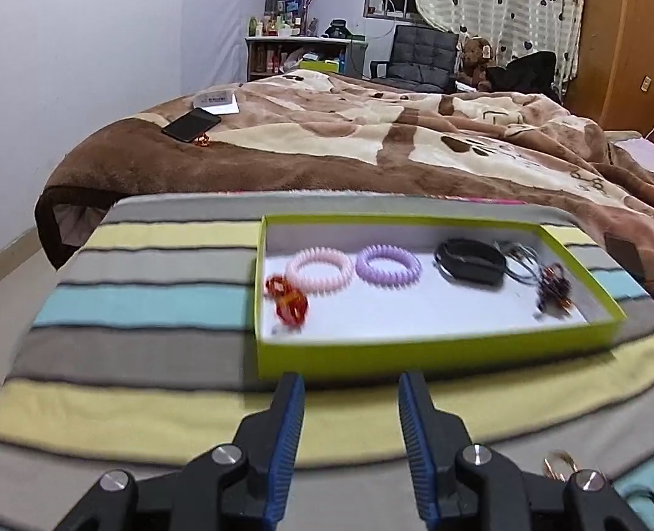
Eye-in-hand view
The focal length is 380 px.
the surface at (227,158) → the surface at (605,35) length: 214 cm.
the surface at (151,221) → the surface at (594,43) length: 246 cm.
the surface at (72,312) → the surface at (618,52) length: 223 cm.
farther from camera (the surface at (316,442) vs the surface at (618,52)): The surface at (618,52).
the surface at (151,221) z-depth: 36 cm.
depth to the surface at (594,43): 154 cm.
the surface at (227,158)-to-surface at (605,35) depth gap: 70 cm.
